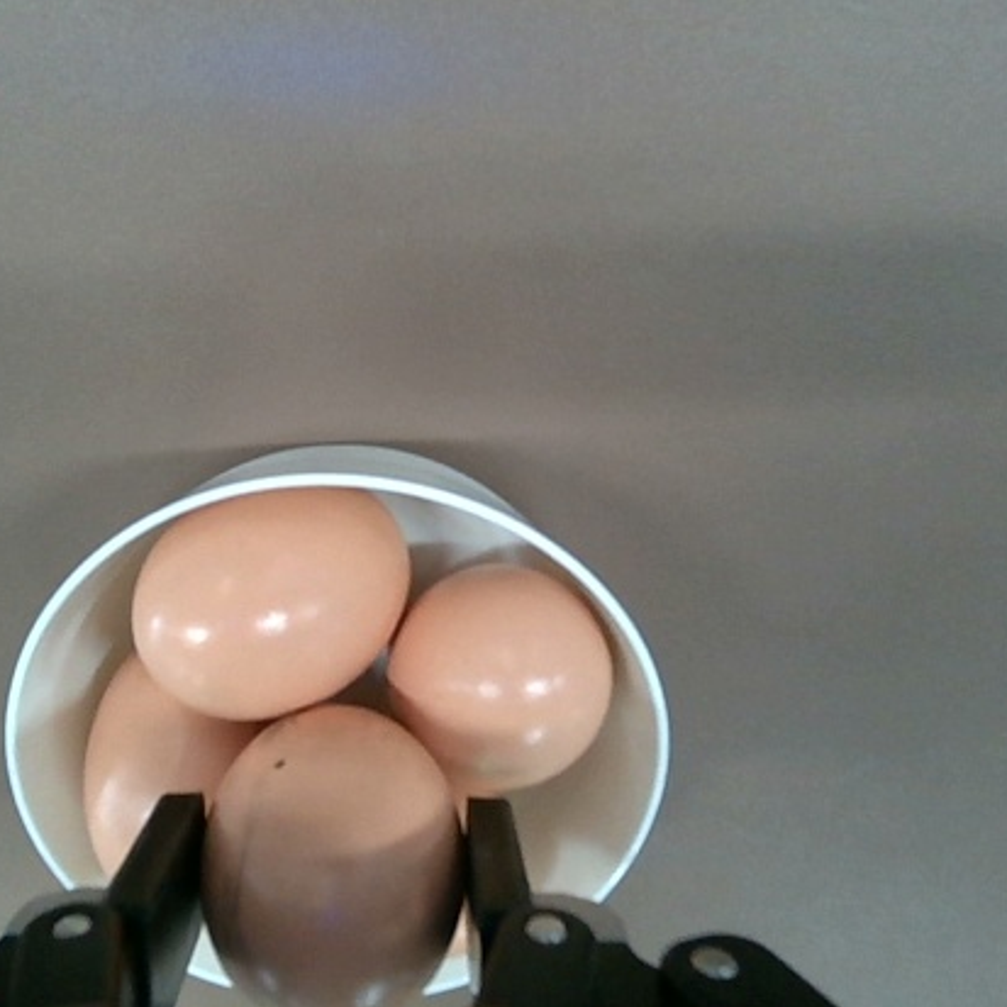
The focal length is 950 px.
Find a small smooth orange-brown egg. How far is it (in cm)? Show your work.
Location: (501, 659)
Opposite edges: (430, 587), (574, 760)
Apparent span = sqrt((574 - 430)^2 + (760 - 587)^2) = 225 px
Physical span ≈ 3.9 cm
Depth = focal length * physical span / apparent span = 950 * 3.9 / 225 = 16.5 cm
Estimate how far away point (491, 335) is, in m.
0.18
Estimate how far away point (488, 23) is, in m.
0.16
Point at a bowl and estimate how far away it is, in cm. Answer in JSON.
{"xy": [586, 820], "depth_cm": 18.1}
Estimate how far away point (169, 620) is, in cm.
15.1
